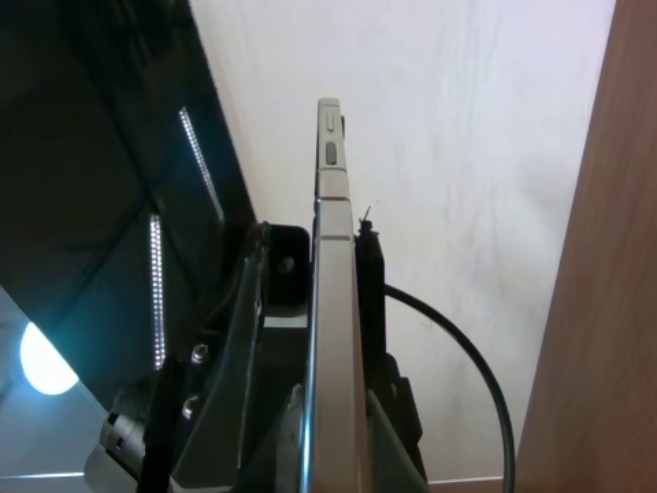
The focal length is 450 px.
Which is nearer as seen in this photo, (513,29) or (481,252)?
(513,29)

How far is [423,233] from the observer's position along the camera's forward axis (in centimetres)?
56.0

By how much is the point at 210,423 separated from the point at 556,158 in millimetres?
483

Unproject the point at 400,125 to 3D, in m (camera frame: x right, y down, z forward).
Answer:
(0.077, -0.129, 0.471)

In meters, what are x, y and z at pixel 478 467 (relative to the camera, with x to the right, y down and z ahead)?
(0.325, 0.479, 0.950)

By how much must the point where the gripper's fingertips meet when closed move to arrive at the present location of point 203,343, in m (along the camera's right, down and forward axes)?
(-0.048, 0.000, 0.068)

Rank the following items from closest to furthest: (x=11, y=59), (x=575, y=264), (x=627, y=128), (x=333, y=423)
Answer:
(x=333, y=423)
(x=627, y=128)
(x=11, y=59)
(x=575, y=264)

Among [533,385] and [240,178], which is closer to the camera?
[240,178]

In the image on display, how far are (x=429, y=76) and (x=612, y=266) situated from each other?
26.6cm

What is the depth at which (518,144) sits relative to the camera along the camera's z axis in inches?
18.79

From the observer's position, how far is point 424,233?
22.03 inches

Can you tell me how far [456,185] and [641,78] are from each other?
202 millimetres

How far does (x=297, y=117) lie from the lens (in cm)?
47.3

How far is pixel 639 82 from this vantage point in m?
0.36

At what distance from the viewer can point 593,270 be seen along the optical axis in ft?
1.58

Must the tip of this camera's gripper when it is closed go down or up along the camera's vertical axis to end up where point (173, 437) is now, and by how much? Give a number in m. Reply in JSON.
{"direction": "down", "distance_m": 0.036}

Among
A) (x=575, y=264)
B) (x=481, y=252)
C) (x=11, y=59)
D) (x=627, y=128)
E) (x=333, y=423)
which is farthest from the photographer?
(x=481, y=252)

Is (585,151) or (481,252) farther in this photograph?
(481,252)

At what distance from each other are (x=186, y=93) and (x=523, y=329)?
1.851 feet

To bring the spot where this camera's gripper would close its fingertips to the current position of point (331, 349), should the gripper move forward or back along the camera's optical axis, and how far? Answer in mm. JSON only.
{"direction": "back", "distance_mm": 17}

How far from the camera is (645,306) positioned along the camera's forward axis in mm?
385

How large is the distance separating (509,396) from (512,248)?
34.5cm

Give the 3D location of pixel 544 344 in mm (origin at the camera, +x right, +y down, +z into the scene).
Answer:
(328, 149, 663)

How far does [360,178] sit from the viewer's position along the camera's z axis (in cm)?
51.6

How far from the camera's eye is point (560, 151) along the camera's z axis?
1.572ft

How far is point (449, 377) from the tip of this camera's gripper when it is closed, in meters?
0.71

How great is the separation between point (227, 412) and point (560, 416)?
0.64m
